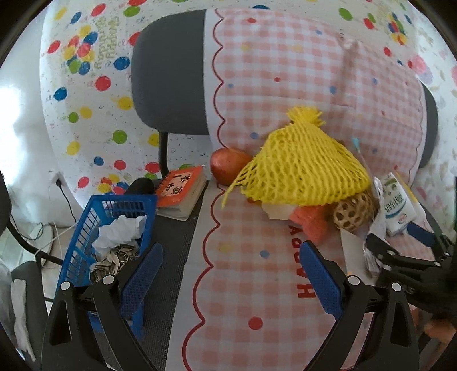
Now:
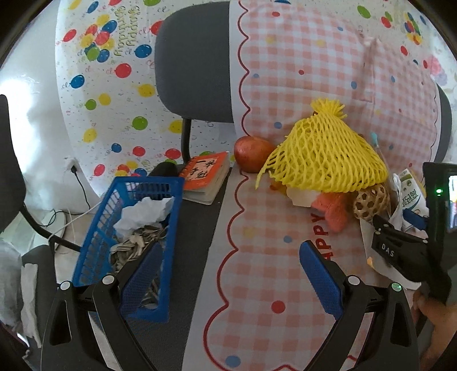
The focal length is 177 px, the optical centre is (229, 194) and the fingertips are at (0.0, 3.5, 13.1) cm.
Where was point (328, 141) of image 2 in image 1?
[303, 151]
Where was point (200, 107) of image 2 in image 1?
[175, 120]
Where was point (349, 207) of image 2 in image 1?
[329, 217]
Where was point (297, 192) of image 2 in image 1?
[272, 205]
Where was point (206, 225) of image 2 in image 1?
[181, 242]
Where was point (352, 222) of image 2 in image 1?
[333, 232]
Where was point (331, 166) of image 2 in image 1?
[305, 178]
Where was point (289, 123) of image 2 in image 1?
[266, 132]
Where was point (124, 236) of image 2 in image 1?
[102, 254]
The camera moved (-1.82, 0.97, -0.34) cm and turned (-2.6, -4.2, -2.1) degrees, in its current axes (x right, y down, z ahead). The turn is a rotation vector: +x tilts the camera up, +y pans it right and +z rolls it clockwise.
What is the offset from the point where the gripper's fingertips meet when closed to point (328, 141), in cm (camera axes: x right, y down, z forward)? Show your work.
In image 1: (303, 151)
Lens distortion: too large to triangulate
Depth ≈ 18.6 cm
Right of the camera ≈ 12.2 cm
Down from the camera ≈ -6.5 cm
Offset = (right, down, depth) - fingertips = (12.2, -6.5, 18.6) - (0.0, 3.5, 13.1) = (12.2, -10.0, 5.5) cm
Would the fingertips close on that exact spot? no
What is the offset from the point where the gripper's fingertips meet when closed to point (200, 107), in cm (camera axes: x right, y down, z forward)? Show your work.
In image 1: (175, 120)
Lens distortion: too large to triangulate
Depth ≈ 30.3 cm
Right of the camera ≈ -5.6 cm
Down from the camera ≈ -16.5 cm
Offset = (right, down, depth) - fingertips = (-5.6, -16.5, 30.3) - (0.0, 3.5, 13.1) = (-5.6, -20.0, 17.2) cm
Would the fingertips close on that exact spot? no
